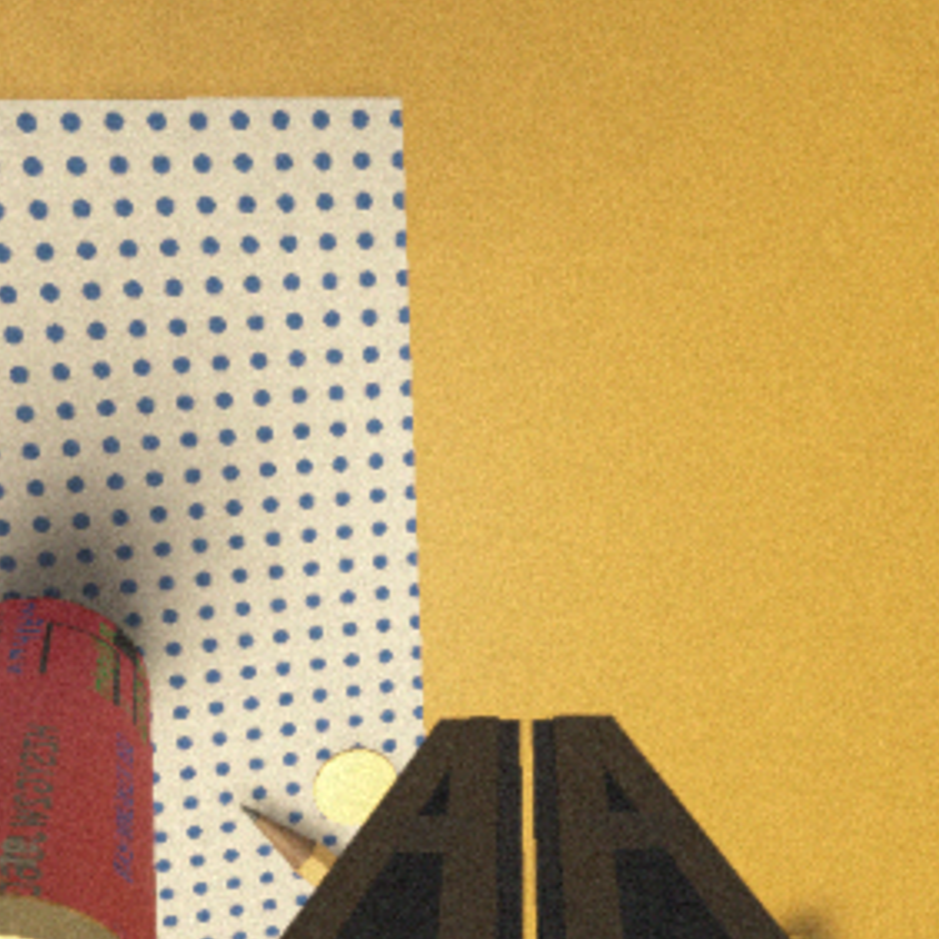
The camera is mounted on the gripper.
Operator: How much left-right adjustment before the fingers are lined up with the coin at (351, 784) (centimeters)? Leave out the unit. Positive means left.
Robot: 4.5
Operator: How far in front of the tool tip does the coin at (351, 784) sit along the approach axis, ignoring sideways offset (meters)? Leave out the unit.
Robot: 0.179
